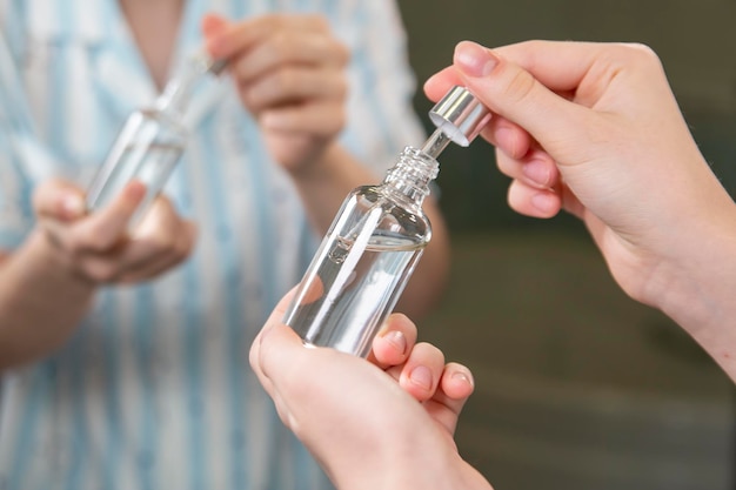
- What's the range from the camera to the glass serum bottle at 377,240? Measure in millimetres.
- Approximately 488 mm.
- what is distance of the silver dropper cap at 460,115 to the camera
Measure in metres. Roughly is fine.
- Approximately 0.50 m.
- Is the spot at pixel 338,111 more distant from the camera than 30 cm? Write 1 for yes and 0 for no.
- 1
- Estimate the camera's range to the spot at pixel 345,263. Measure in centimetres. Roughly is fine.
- Approximately 49 cm.
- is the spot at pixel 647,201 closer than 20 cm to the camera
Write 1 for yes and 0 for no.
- 0
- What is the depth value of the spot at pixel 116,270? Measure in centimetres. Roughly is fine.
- Approximately 69 cm.
